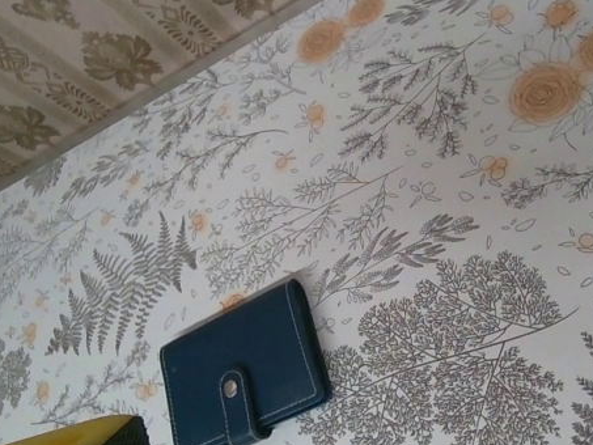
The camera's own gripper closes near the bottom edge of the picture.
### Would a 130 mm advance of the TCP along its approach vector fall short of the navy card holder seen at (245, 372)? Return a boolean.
true

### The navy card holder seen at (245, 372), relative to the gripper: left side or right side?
left

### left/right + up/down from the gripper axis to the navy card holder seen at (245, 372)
left 74 mm; down 123 mm

